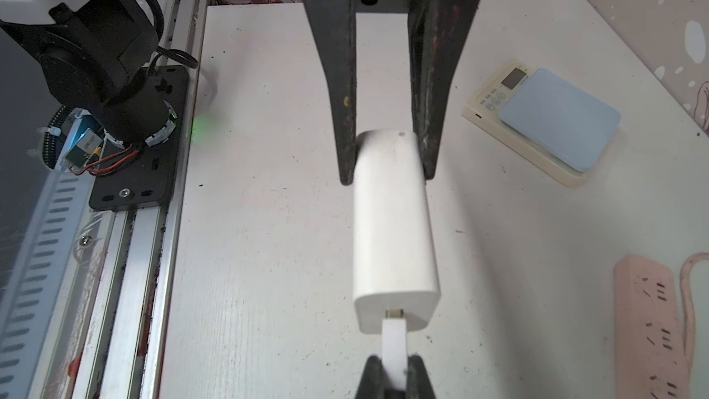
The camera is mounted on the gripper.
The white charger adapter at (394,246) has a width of 2.4 centimeters.
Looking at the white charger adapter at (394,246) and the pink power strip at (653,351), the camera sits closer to the white charger adapter.
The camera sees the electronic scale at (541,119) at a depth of 39.9 centimeters.
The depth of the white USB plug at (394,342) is 9.3 centimeters.
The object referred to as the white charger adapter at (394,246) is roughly 6.1 centimeters long.
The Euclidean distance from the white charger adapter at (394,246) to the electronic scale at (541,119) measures 37.6 centimeters.
